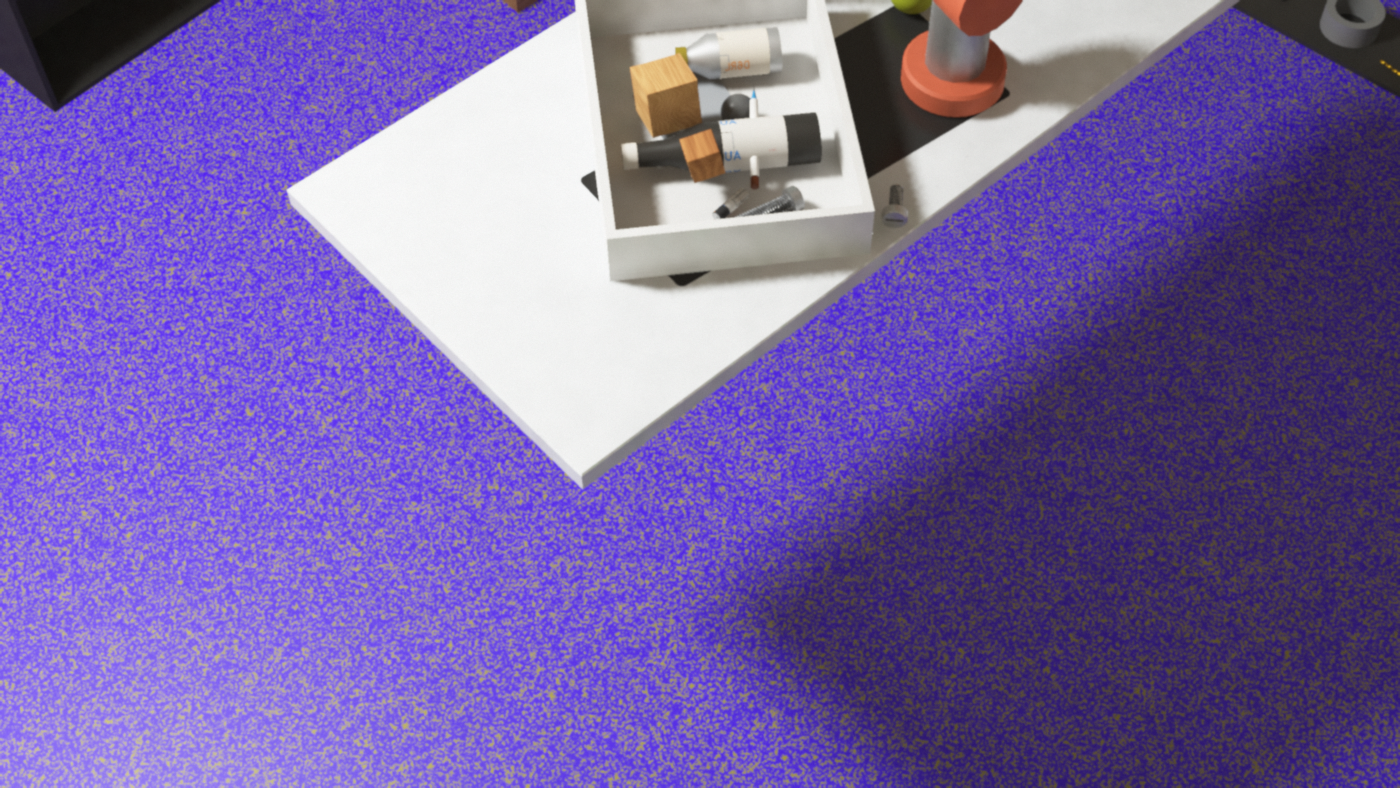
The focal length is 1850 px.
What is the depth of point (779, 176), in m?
2.190
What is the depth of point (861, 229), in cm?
208.8
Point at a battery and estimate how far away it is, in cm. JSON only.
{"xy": [730, 204], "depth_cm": 214.8}
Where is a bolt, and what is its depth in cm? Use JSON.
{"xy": [895, 209], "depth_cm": 212.3}
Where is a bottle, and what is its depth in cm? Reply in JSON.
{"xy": [739, 143], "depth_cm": 214.9}
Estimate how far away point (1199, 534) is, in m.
2.888
